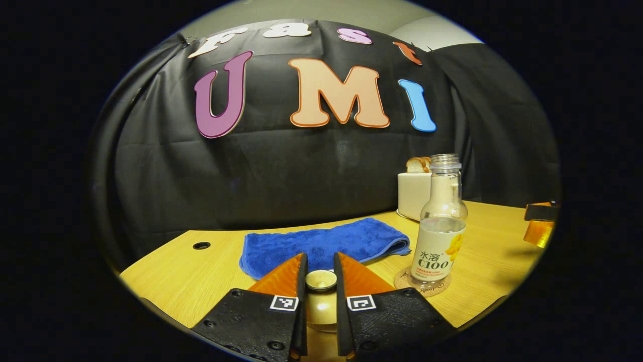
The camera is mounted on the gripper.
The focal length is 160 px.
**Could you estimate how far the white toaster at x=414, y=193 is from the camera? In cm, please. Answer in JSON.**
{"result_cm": 41}

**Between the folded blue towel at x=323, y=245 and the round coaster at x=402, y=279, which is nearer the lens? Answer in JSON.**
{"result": "round coaster"}

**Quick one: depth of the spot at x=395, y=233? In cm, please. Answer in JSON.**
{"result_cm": 27}

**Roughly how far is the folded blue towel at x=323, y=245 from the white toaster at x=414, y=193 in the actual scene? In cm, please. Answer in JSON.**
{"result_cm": 32}

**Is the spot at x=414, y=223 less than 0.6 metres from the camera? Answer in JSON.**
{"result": true}

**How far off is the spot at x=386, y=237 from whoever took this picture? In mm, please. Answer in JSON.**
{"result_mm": 269}

